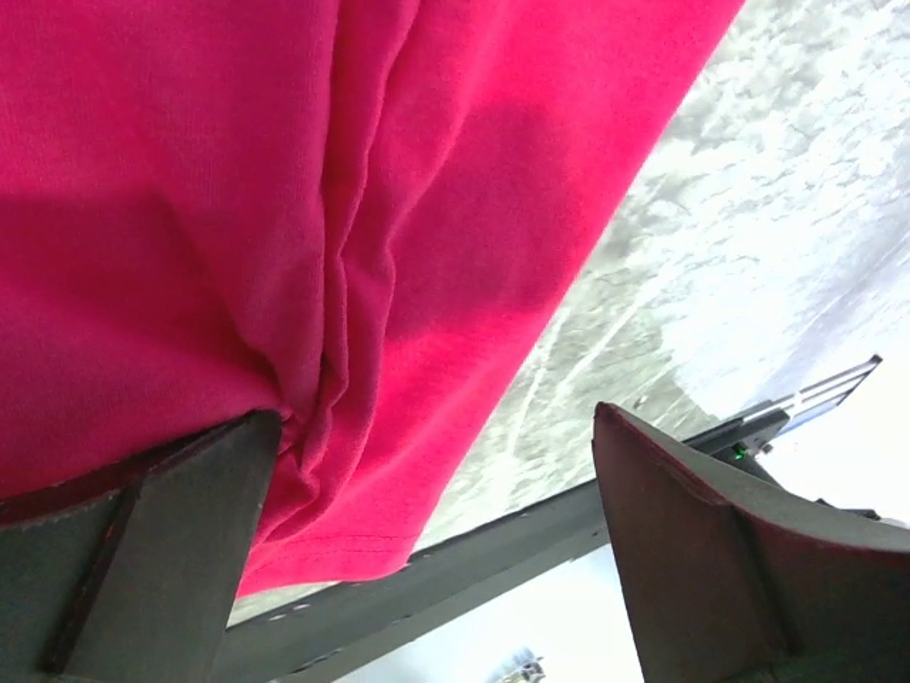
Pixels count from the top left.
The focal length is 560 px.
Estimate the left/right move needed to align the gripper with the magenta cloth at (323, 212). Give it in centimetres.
Left by 2.0 centimeters.
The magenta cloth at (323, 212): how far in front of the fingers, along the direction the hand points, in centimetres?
0.7 centimeters.
